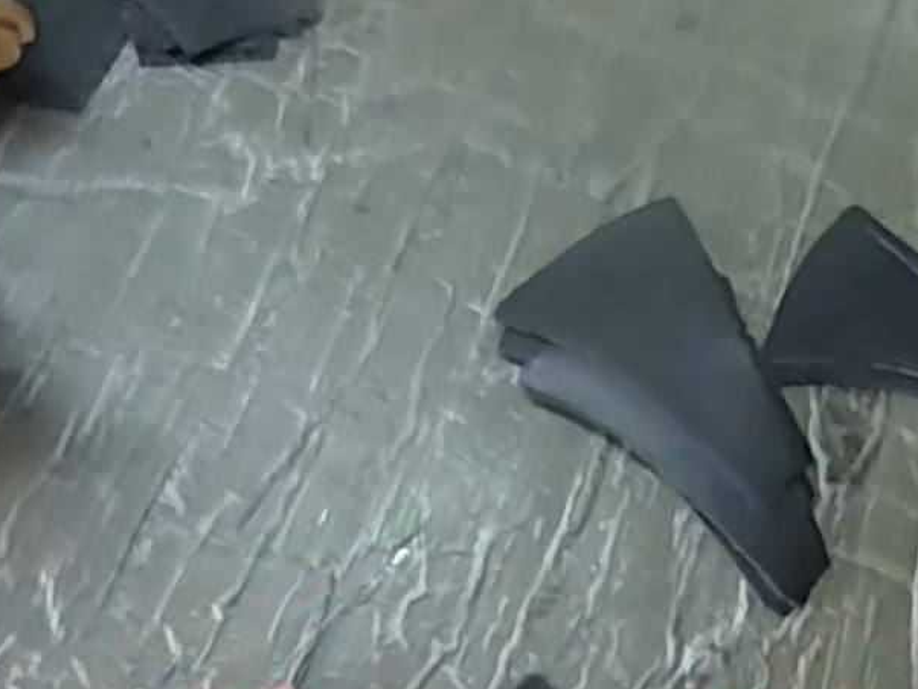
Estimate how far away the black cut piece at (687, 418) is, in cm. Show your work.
Opposite edges: (568, 247), (800, 605)
Actual size ≈ 16.1 cm
Apparent size = √((800 − 568)² + (605 − 247)²) = 427 px
Focal length ≈ 1130 px
Distance = focal length × actual size / apparent size = 1130 × 16.1 / 427 = 42.6 cm
